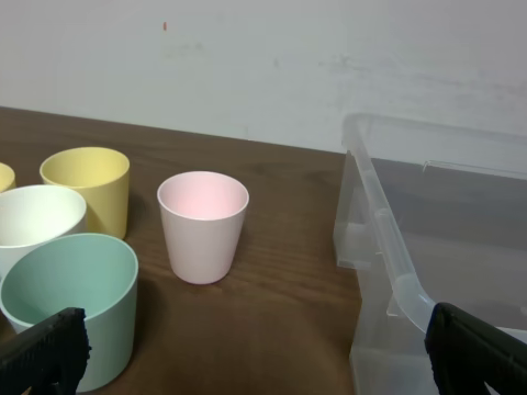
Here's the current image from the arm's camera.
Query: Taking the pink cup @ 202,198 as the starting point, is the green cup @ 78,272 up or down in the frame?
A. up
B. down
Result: B
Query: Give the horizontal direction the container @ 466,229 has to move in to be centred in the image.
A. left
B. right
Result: A
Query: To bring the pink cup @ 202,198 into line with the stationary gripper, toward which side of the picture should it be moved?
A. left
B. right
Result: B
